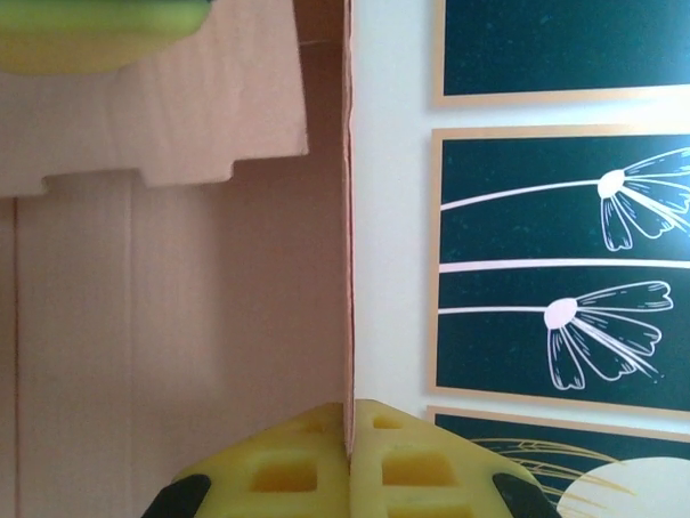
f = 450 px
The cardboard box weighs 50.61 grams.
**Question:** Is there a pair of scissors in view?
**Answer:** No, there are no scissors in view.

**Question:** From where the camera is, is pixel (x=73, y=245) the more distant one compared to pixel (x=356, y=251)? Yes or no?
**Answer:** No

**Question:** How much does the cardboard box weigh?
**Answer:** The cardboard box weighs 50.61 grams.

**Question:** At what distance from the camera does the box at (x=179, y=324) appear?
**Answer:** It's about 109 mm away.

**Question:** From this vantage point, how far off is pixel (x=413, y=33)?
**Answer:** Depth: 438 mm.

**Question:** Could you tell me how far apart the box at (x=179, y=324) and pixel (x=680, y=239) really are?
**Answer:** I get 513 mm.

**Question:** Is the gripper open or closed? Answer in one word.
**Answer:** Closed

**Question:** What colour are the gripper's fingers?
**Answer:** Yellow

